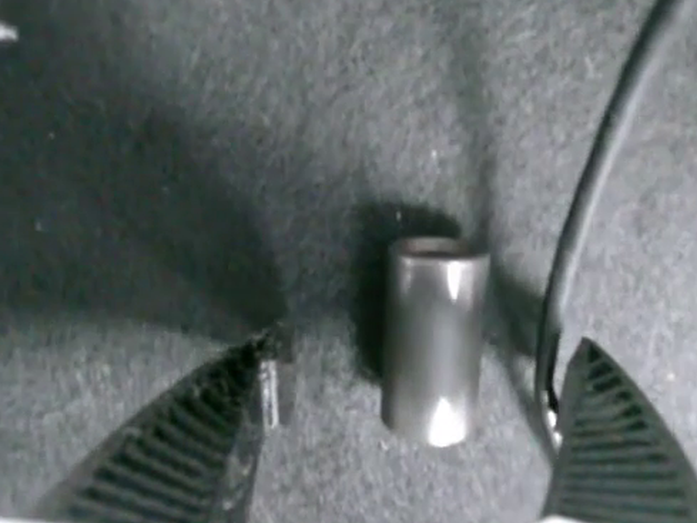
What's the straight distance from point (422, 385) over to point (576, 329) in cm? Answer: 3.7
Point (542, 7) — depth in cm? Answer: 12.1
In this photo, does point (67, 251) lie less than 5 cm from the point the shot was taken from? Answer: nope
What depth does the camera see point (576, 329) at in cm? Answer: 13.8
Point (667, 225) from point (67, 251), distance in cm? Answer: 12.1
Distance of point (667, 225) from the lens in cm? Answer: 13.2
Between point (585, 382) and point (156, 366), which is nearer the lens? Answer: point (585, 382)
